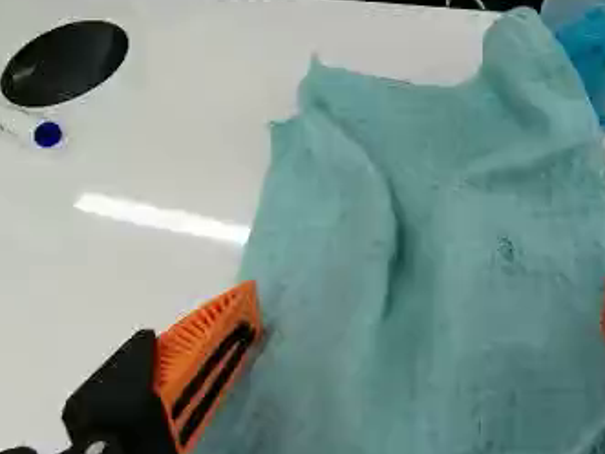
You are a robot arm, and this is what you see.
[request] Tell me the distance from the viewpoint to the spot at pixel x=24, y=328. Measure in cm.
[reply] ~26.1 centimeters
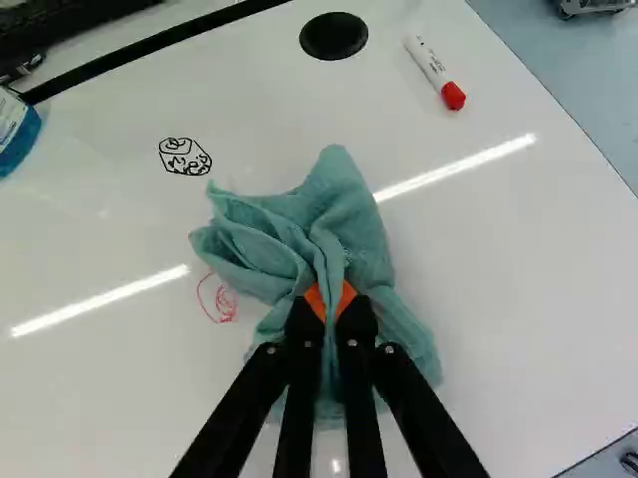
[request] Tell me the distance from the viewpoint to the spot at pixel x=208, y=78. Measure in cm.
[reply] ~30.2 centimeters
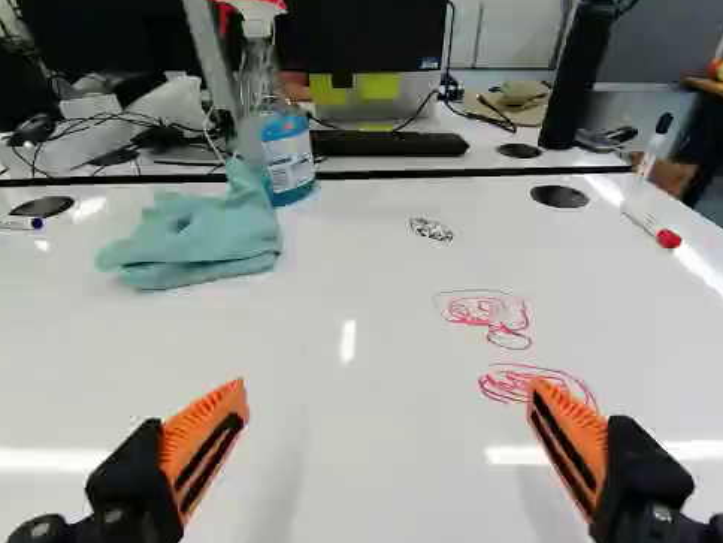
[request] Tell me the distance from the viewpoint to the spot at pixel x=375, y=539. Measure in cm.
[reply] ~19.1 centimeters
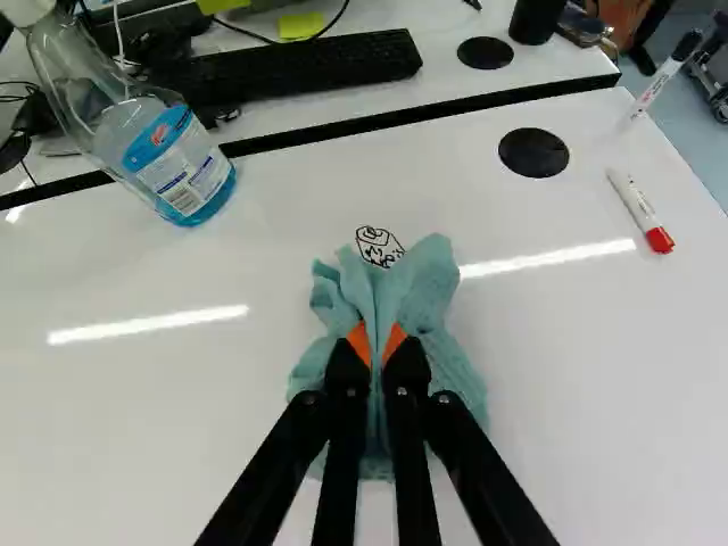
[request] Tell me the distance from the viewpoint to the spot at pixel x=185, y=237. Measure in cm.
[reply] ~34.9 centimeters
